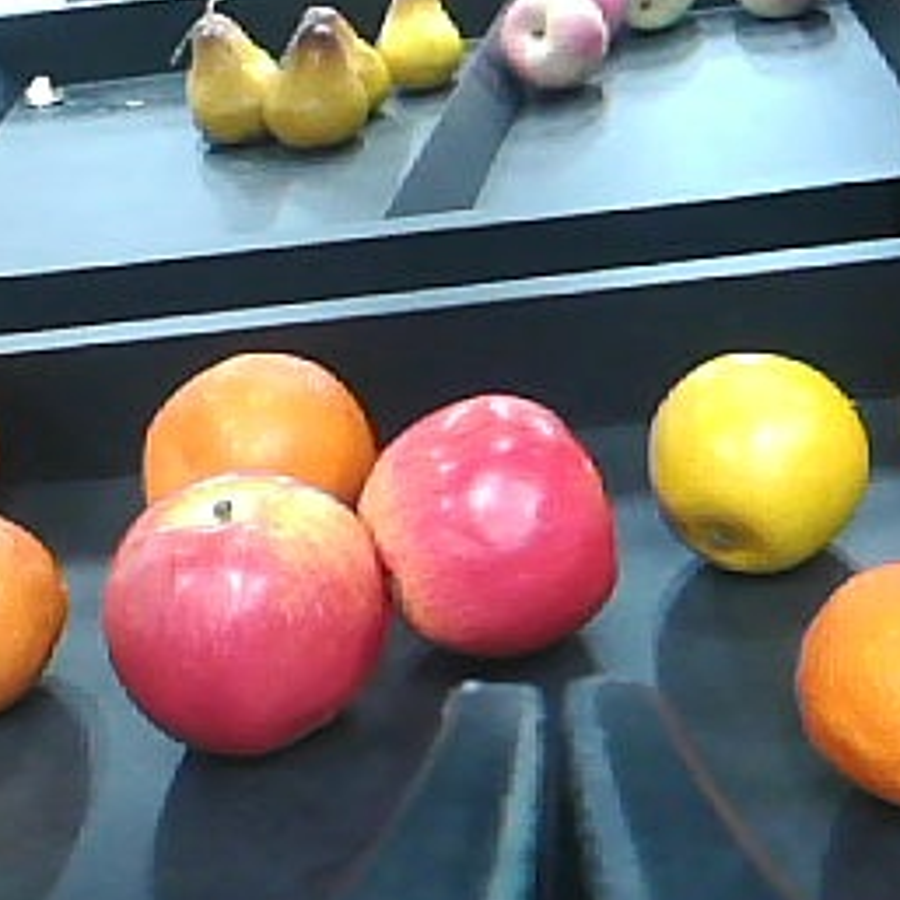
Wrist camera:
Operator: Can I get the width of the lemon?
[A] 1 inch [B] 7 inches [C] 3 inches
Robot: C
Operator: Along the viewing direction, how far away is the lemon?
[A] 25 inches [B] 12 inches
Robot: A
